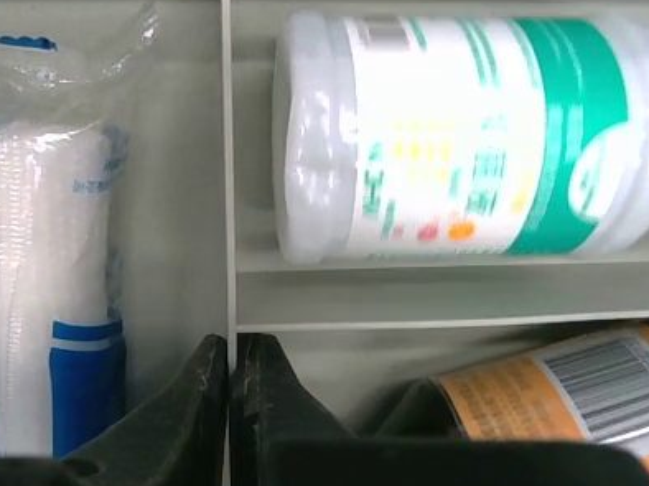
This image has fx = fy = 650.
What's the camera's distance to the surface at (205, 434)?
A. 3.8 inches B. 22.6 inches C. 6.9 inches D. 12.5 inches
A.
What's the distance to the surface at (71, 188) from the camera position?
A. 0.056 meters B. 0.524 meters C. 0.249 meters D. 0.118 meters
D.
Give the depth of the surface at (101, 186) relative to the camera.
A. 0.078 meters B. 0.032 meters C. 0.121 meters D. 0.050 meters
C.
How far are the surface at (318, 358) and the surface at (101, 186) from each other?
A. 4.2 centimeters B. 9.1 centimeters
B.
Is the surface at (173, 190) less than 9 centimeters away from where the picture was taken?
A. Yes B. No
B.
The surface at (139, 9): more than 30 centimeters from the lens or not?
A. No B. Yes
A.
